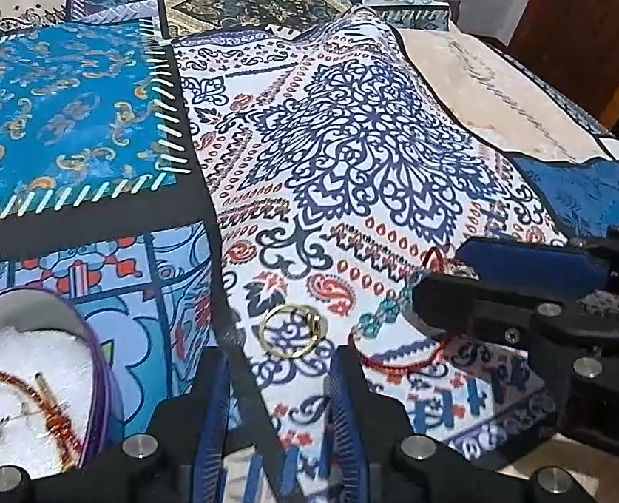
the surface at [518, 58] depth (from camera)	1.957 meters.
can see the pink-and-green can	Nope.
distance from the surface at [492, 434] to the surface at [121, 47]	0.339 meters.
